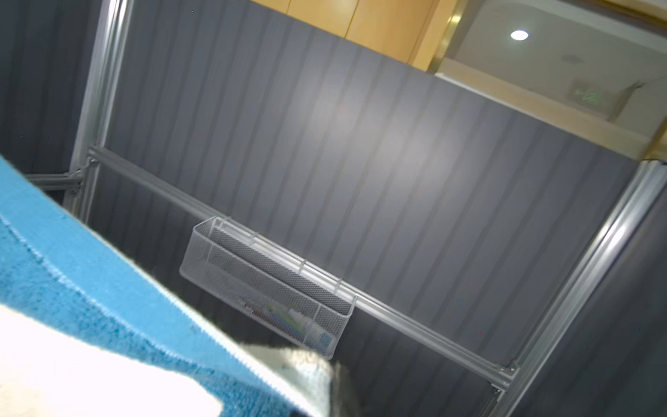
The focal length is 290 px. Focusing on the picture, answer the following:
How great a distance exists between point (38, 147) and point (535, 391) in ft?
4.043

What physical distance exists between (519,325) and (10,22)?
120.3cm

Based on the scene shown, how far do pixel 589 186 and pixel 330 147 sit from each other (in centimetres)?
52.9

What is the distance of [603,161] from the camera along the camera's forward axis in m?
0.570

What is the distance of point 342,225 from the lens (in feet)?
2.253

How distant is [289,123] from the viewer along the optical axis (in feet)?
2.234

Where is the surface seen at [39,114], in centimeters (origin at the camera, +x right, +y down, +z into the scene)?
(-68.5, -20.5, 66.4)

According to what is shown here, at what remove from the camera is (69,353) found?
11.5 cm

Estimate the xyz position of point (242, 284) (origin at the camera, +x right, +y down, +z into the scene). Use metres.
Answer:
(-0.203, 0.159, 0.637)

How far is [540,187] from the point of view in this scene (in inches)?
23.41

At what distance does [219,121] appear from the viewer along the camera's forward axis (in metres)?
0.717

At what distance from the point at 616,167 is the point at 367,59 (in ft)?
1.728

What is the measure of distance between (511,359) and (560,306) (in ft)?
0.505

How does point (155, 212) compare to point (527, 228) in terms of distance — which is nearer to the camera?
point (527, 228)

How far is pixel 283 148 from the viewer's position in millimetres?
692

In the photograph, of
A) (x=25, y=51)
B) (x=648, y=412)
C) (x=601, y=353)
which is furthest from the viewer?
(x=25, y=51)

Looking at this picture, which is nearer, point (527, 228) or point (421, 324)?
point (527, 228)

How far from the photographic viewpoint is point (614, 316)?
0.502 m

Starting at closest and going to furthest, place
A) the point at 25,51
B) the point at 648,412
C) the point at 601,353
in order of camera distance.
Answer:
the point at 648,412, the point at 601,353, the point at 25,51

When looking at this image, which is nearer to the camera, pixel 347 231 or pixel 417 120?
pixel 417 120

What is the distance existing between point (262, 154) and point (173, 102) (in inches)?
10.68

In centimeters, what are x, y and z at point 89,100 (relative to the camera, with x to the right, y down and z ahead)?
(-63.4, -26.3, 74.3)

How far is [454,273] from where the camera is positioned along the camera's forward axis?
64.9cm
